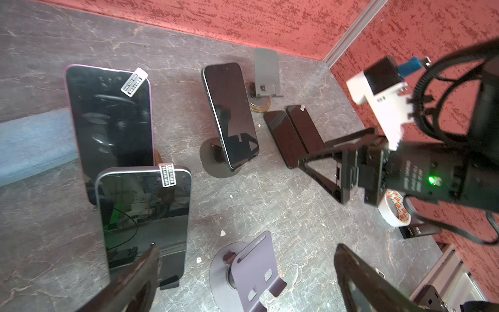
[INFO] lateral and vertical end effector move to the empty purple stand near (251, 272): Right 0.5 centimeters / down 10.6 centimeters
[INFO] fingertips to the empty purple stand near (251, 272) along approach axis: 5.6 centimeters
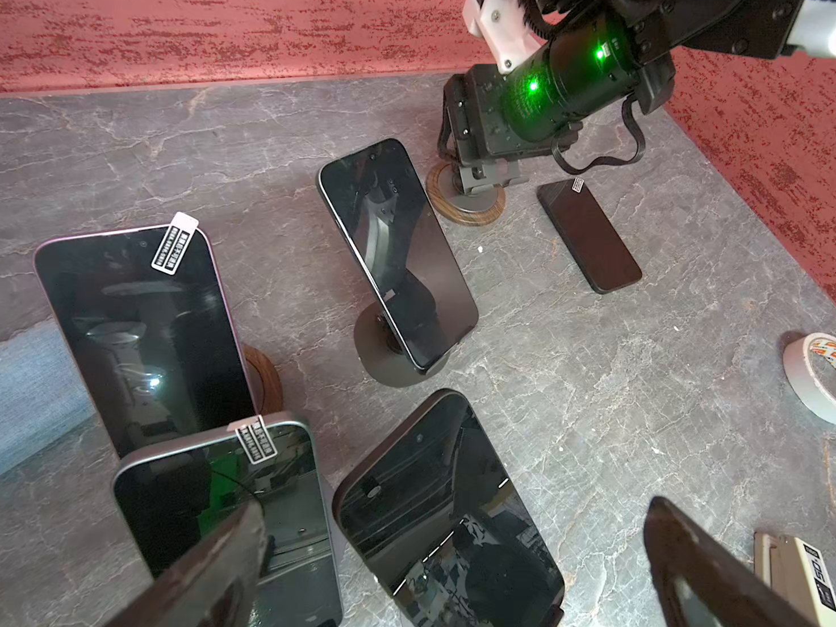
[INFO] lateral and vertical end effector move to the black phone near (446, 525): Left 0.3 centimeters / down 7.4 centimeters
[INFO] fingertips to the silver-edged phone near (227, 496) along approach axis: 5.0 centimeters
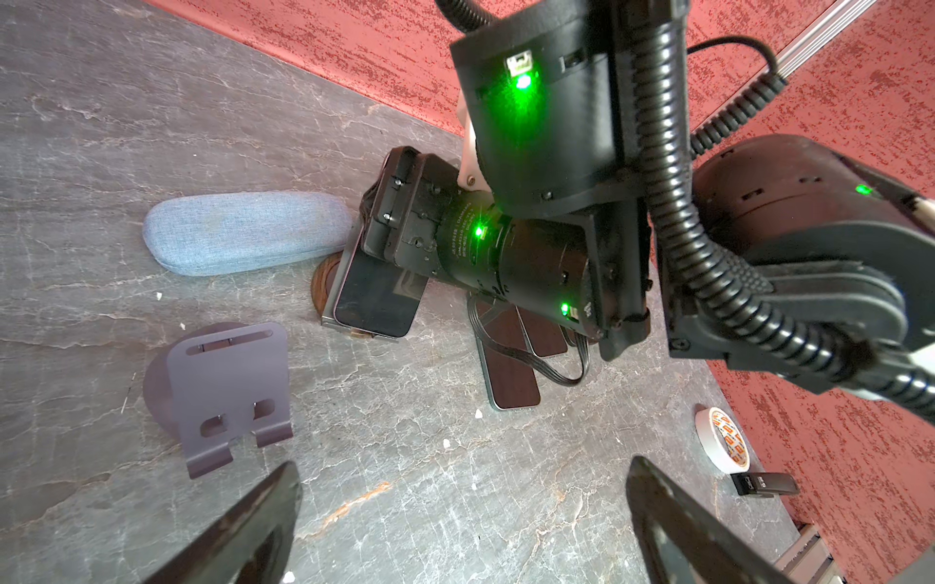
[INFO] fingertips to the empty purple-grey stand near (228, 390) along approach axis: 9.4 centimeters
